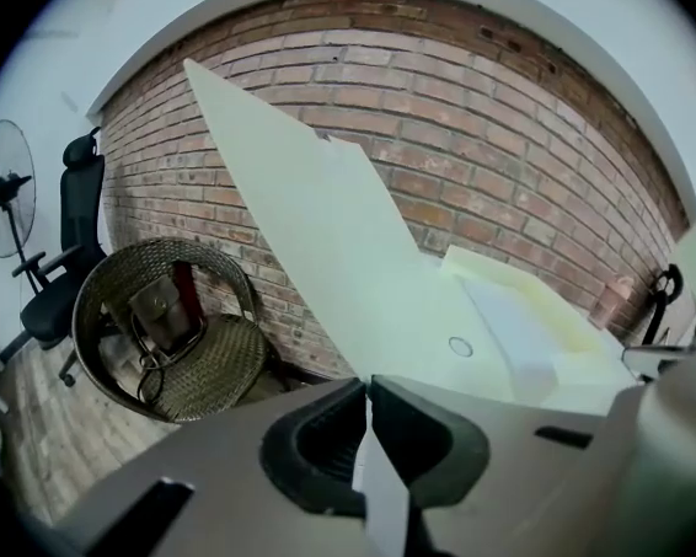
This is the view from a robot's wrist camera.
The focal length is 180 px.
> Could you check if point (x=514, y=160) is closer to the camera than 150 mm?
no
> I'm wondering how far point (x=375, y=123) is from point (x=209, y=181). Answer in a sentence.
They're about 540 mm apart.
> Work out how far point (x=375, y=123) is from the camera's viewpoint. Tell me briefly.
Depth: 346 mm.
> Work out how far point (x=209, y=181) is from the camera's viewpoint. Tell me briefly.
Close to 502 mm.
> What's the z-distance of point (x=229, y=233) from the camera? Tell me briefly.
567 mm or so.
